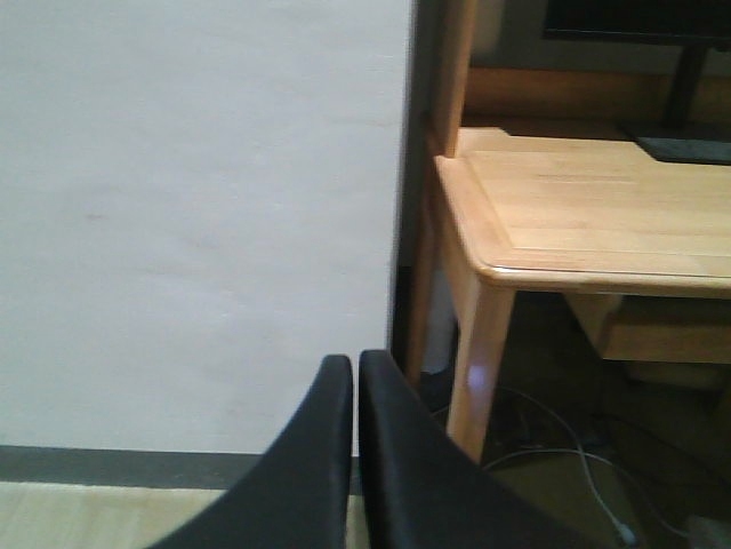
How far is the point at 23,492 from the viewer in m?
1.145

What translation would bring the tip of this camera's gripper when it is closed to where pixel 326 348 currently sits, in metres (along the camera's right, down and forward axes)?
(-0.047, 0.137, 0.850)

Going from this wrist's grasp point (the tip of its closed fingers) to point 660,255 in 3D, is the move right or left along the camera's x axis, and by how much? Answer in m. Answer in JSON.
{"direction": "right", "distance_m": 0.313}

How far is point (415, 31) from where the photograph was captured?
72.4 cm

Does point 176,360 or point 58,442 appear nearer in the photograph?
point 176,360

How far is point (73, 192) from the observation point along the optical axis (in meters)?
0.830

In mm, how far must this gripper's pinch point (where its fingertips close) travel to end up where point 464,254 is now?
492

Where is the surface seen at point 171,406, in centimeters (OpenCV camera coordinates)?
(-33.3, 28.5, 104.2)

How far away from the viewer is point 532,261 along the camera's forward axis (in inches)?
22.22

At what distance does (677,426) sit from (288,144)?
1.195m

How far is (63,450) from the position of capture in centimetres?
110.3

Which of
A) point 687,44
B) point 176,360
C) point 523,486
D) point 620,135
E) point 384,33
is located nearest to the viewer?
point 384,33

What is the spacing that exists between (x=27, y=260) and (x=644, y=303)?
866 mm

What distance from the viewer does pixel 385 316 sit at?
93.7cm

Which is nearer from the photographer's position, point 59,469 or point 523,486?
point 59,469

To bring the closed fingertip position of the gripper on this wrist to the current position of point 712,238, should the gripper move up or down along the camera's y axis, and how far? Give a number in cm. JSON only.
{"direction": "up", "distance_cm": 4.4}

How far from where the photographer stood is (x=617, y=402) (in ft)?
4.693

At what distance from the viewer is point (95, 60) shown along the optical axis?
0.733 meters

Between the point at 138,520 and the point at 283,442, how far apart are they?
1035 millimetres

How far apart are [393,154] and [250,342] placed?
1.344 ft

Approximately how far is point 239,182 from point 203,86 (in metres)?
0.141

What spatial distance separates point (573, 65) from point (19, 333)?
3.468ft

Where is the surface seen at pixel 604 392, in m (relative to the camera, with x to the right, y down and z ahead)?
(0.641, 0.362, 1.456)

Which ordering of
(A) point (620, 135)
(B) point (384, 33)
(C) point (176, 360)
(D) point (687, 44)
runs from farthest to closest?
(C) point (176, 360)
(A) point (620, 135)
(D) point (687, 44)
(B) point (384, 33)

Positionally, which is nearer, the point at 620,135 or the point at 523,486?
the point at 620,135

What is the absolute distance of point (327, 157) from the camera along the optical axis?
0.797 m

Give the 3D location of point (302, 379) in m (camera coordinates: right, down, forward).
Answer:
(-0.091, 0.228, 1.006)
